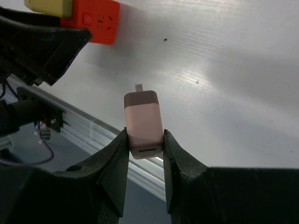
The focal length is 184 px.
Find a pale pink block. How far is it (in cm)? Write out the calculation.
Location: (143, 122)
Edge pixels: (126, 124), (160, 118)
Size in pixels = sqrt((160 - 126)^2 + (124 - 118)^2) = 35 px
Actual size: about 2.5 cm
Distance = focal length * actual size / size in pixels = 184 * 2.5 / 35 = 13.1 cm
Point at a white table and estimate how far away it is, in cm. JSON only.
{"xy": [224, 70], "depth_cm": 22.5}
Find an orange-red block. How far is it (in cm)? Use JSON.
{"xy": [101, 23], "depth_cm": 25.0}
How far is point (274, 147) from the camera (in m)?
0.222
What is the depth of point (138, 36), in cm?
27.6
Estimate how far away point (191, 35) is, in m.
0.234
